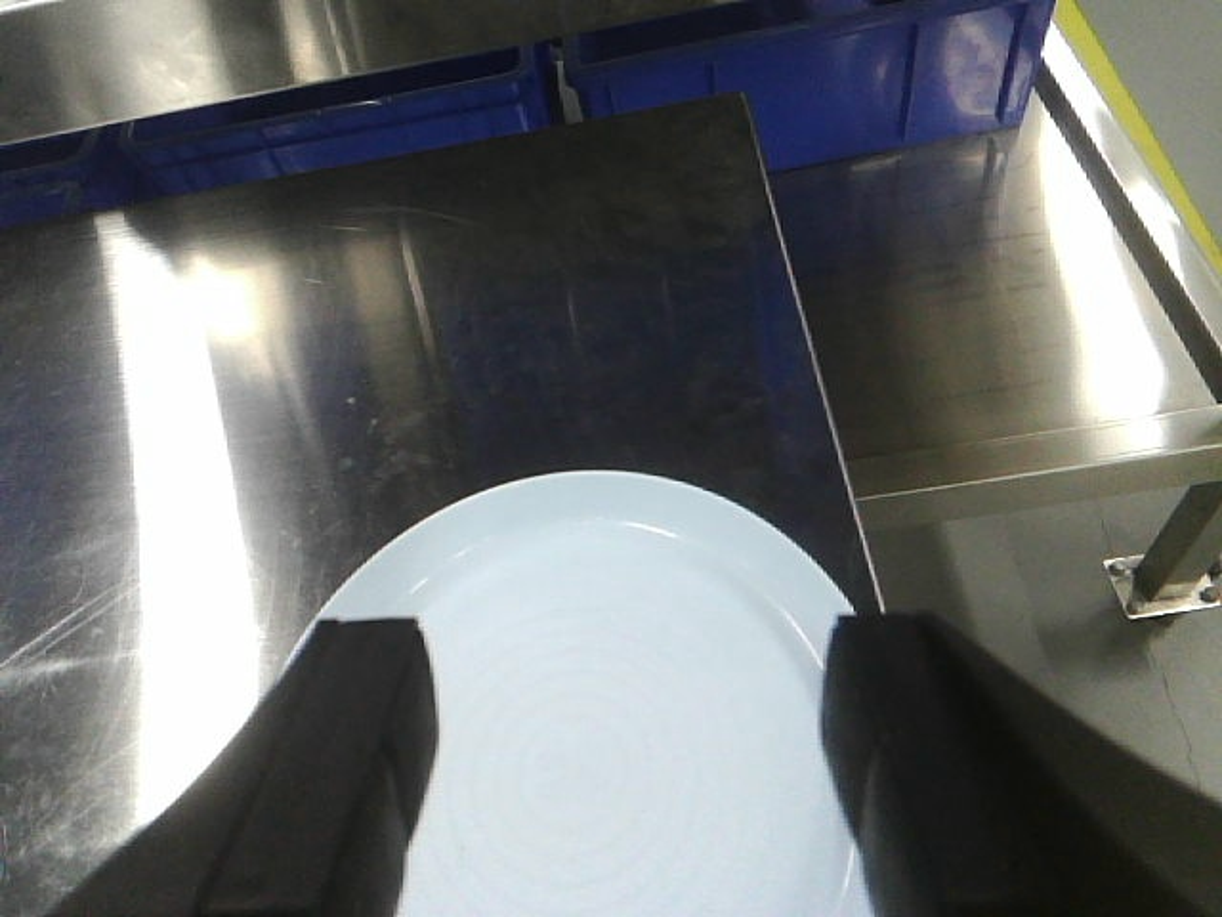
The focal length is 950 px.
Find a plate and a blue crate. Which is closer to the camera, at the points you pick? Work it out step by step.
Plate: at (625, 629), depth ≈ 29.6 cm
Blue crate: at (842, 77), depth ≈ 96.2 cm
Compare the depths: 29.6 < 96.2
Closer: plate
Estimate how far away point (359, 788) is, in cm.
8.7
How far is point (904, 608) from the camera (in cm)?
113.7
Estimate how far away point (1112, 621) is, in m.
1.079
